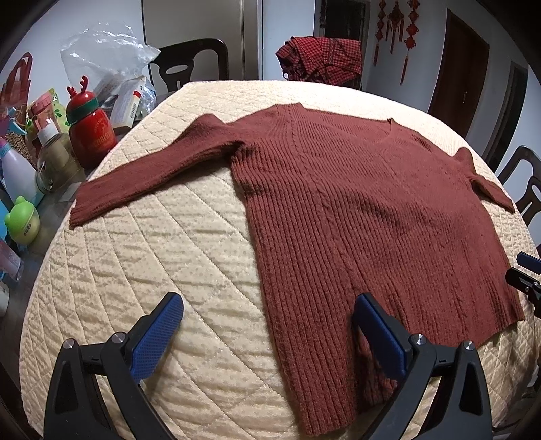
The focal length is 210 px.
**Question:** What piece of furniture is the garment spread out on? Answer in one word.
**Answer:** Table

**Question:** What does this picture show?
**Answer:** A reddish-brown long-sleeved garment is spread out on a cream quilted surface, with black and blue gripper fingers in the foreground and bottles and chairs around the edges.

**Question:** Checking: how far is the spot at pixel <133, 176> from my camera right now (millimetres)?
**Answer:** The spot at pixel <133, 176> has a depth from the camera of 197 millimeters.

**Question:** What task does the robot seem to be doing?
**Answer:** Folding or spreading out a garment

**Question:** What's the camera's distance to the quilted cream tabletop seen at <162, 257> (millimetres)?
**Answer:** The quilted cream tabletop seen at <162, 257> sits 147 millimeters from the camera.

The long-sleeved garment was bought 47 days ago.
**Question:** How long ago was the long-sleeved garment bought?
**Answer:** 47 days ago

